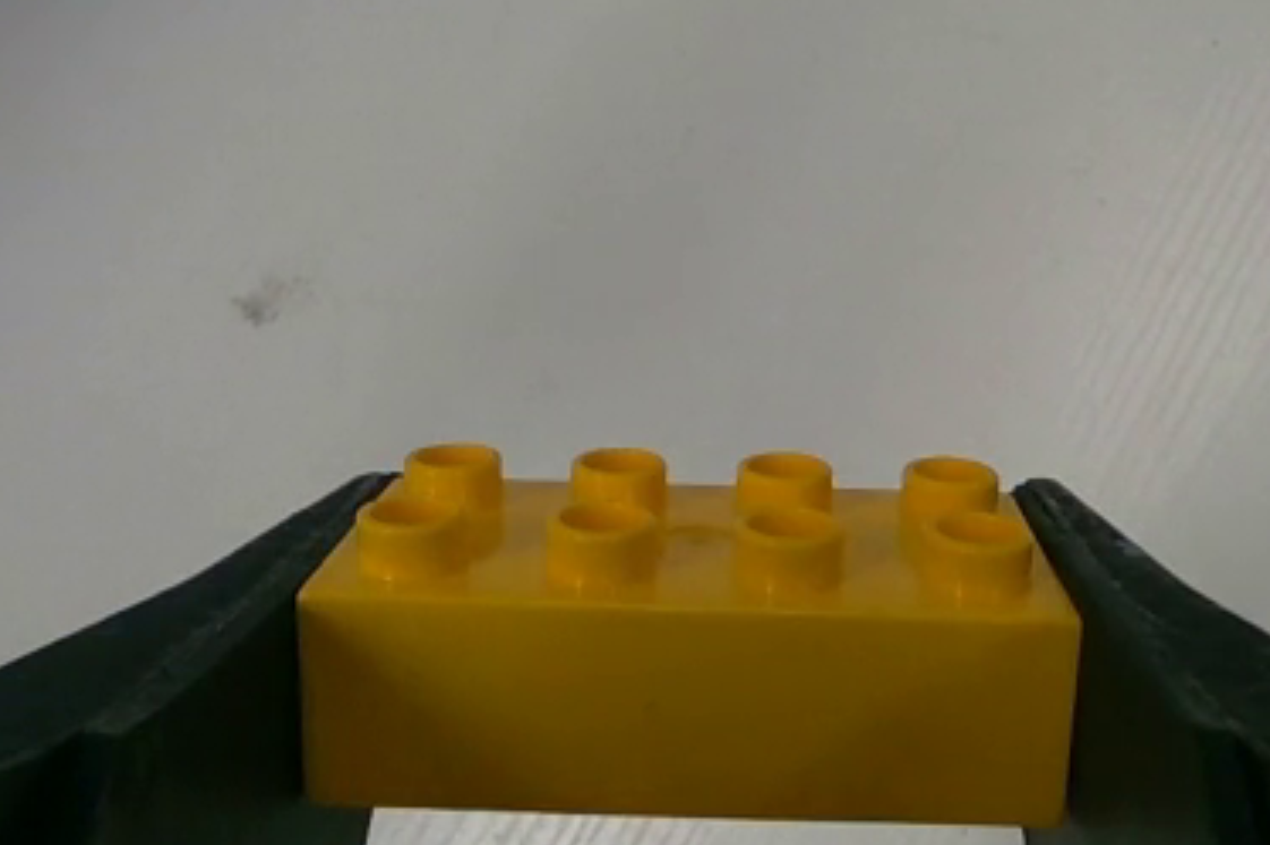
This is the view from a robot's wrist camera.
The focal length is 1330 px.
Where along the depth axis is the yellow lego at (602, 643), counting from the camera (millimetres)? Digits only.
107
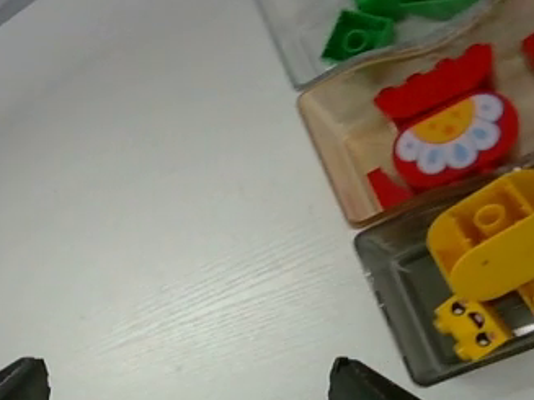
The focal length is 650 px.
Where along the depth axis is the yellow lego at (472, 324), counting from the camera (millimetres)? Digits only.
313
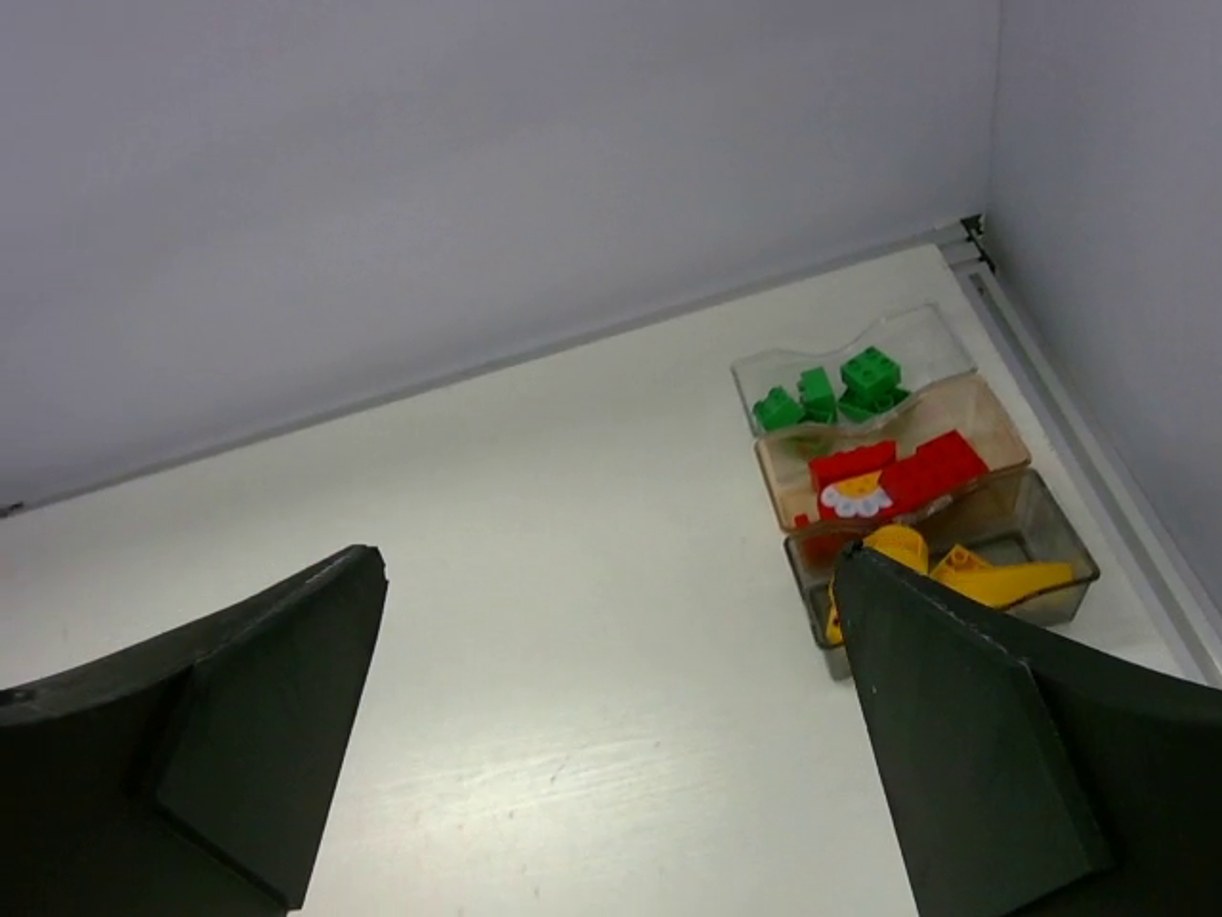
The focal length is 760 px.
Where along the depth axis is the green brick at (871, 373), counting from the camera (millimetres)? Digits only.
561
